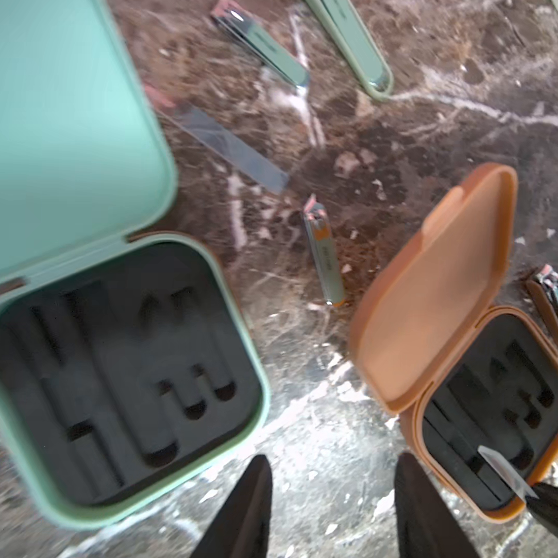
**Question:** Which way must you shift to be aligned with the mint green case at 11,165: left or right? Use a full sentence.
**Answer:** Horizontally, the mint green case at 11,165 is offset from the gripper to the left.

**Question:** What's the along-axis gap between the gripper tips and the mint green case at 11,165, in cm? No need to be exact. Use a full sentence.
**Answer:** For the fingertips to be even with the mint green case at 11,165, the arm must advance 7 cm.

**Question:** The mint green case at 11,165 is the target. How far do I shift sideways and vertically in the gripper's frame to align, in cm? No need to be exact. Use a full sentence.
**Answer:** Aligning the claw with the mint green case at 11,165 in gripper coordinates takes 12 cm to the left and 6 cm up.

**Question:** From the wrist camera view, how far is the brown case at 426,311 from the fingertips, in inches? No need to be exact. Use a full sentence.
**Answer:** From the fingertips, the distance to the brown case at 426,311 comes to 4 in.

